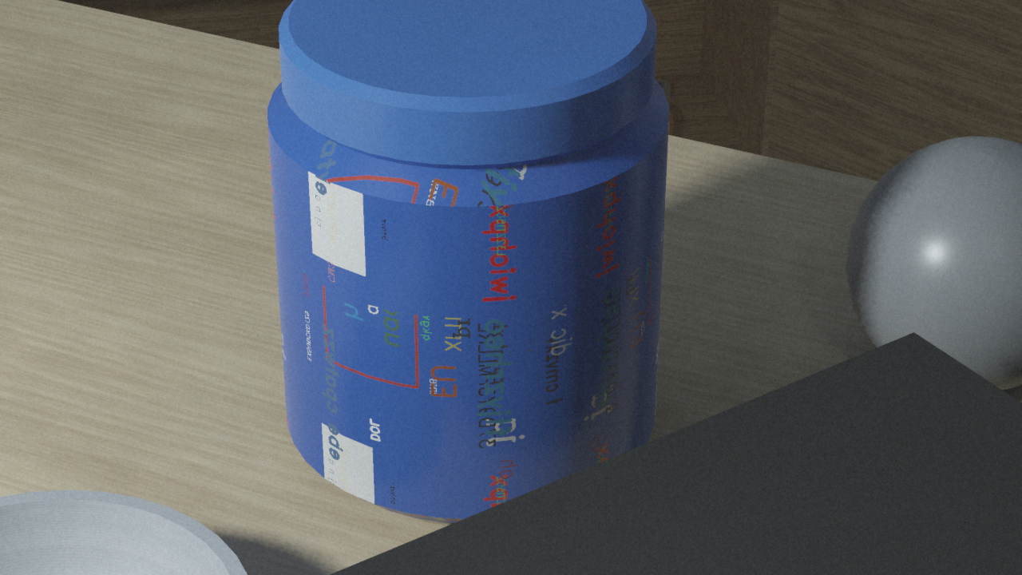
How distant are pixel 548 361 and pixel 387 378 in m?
0.032

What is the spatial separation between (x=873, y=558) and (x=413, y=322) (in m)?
0.099

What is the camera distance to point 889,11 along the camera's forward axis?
2.069m

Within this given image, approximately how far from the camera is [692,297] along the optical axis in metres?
0.522

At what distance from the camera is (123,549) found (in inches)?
16.37

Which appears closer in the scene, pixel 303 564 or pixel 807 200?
pixel 303 564

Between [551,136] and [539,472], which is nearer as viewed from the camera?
[551,136]

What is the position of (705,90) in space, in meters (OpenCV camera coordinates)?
(0.219, -0.222, 2.431)

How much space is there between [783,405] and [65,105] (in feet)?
0.888

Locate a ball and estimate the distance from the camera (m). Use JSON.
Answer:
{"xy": [945, 255], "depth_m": 0.454}

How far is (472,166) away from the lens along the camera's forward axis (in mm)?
400

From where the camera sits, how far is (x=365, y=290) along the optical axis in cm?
41.5

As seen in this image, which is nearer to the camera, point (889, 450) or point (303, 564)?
point (889, 450)

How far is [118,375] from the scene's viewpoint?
1.616 ft

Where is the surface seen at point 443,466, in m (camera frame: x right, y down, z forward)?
(-0.014, 0.036, 0.432)

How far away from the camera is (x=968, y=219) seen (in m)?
0.454

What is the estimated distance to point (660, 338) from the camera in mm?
506

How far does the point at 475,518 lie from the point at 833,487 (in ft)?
0.216
